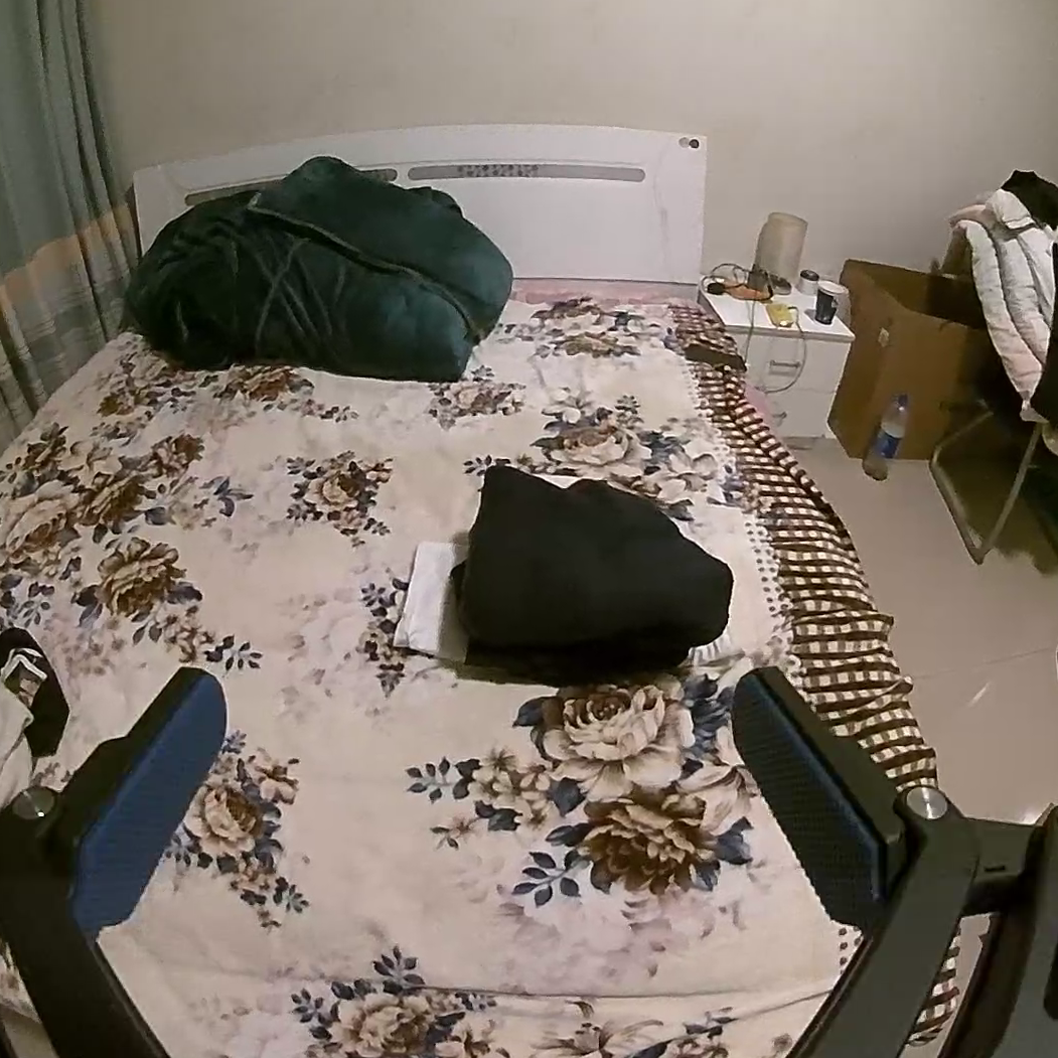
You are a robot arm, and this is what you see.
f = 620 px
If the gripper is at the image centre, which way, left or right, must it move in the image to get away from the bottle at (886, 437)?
Left.

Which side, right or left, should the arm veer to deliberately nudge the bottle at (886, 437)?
Right.

